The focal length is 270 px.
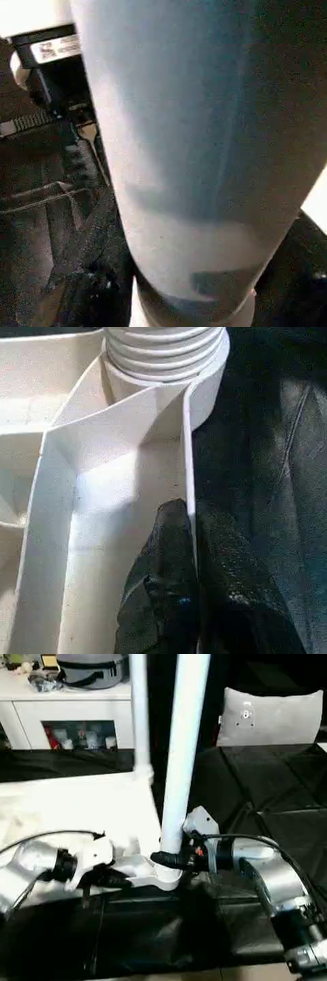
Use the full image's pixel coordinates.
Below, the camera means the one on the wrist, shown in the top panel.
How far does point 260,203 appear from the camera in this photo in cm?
5.3

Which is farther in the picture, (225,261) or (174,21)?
(225,261)

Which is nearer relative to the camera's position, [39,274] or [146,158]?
[146,158]

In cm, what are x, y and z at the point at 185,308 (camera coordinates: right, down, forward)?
(0.7, 4.4, 8.2)

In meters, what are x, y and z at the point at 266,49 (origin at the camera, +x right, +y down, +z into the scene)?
(0.013, -0.015, 0.035)

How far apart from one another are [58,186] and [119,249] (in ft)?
0.501

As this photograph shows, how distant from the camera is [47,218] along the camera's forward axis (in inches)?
7.56

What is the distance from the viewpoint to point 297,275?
0.227 feet

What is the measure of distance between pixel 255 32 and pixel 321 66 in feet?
0.035

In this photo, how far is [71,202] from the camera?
0.656 ft

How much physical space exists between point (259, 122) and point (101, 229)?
0.174 ft

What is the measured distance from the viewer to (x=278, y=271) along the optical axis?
0.077m

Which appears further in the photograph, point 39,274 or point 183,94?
point 39,274

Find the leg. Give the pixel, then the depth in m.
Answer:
(183, 136), 0.045 m

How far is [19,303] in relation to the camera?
0.155 metres

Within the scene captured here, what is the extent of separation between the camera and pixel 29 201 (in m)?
0.202

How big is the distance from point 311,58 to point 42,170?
0.222 meters

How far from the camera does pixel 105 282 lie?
6.4cm
